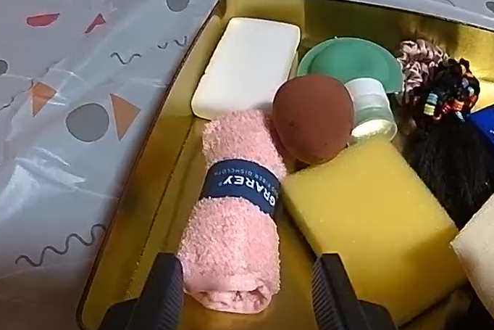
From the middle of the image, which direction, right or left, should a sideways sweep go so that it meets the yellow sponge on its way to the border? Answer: right
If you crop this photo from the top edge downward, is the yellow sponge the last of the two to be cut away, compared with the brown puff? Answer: yes
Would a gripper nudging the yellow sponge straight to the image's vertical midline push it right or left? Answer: left
